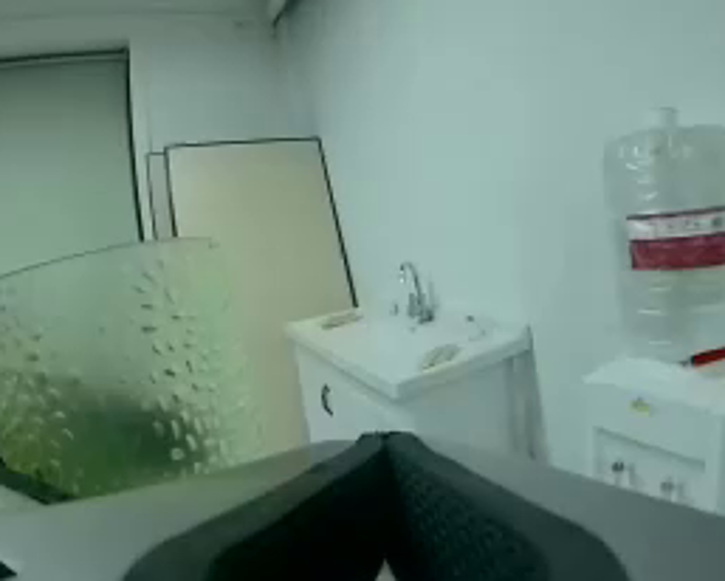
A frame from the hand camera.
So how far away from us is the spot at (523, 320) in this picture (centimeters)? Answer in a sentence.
The spot at (523, 320) appears at a camera distance of 129.9 centimeters.

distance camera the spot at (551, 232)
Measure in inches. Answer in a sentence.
The z-distance from the camera to the spot at (551, 232) is 44.4 inches.

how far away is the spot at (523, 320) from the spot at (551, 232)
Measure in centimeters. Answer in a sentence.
Measured point to point, the spot at (551, 232) and the spot at (523, 320) are 30.9 centimeters apart.

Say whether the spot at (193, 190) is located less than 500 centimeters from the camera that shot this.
yes

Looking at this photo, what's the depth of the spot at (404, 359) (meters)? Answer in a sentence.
Along the camera's viewing axis, the spot at (404, 359) is 1.278 meters out.

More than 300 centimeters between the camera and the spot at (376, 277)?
no

